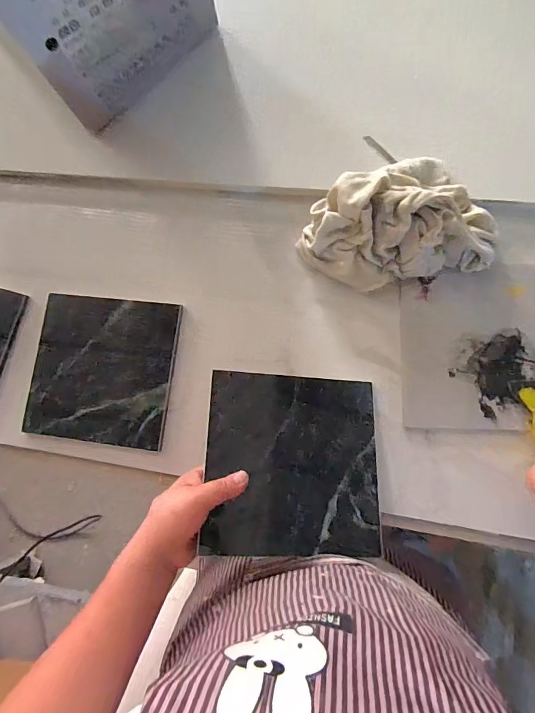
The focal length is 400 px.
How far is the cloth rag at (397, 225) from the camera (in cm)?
49.3
